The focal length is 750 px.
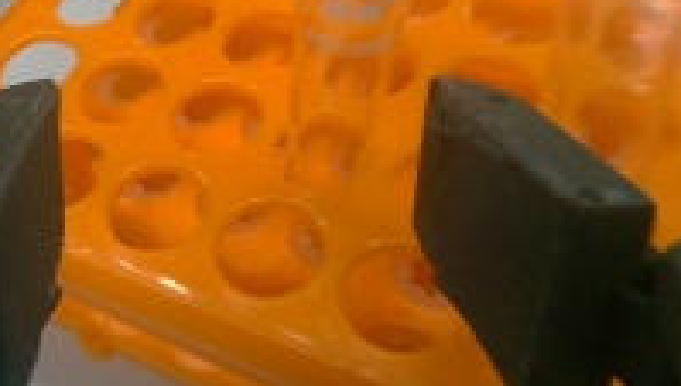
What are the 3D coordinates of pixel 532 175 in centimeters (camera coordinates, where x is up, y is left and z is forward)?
(0.2, -1.8, 7.9)

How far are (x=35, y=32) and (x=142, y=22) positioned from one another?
0.03 metres

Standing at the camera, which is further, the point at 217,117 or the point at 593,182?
the point at 217,117

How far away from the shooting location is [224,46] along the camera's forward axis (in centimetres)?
15.3

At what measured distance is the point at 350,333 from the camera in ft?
0.38

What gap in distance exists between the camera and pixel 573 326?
80 mm

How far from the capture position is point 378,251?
0.12 metres

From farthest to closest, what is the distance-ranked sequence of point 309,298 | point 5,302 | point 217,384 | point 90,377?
point 90,377 > point 217,384 > point 309,298 > point 5,302

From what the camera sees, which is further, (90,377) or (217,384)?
(90,377)

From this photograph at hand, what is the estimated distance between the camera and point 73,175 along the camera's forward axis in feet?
0.46

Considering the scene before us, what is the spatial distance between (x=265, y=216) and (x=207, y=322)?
0.02m

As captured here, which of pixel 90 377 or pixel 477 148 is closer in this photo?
pixel 477 148

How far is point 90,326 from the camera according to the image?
0.14 metres

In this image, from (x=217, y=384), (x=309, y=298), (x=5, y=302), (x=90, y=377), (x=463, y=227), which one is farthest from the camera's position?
(x=90, y=377)

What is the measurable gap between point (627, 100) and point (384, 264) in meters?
0.05

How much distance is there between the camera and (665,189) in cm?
12.9

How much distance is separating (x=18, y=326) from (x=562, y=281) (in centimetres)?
5.5

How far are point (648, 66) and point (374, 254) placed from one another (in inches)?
2.43

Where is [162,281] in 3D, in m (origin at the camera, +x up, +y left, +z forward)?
(-0.015, 0.029, 0.121)

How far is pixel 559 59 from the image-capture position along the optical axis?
146 mm

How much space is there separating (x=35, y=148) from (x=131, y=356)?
0.07 meters

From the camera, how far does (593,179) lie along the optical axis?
78 mm

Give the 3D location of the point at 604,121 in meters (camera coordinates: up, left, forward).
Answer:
(0.013, -0.044, 0.139)
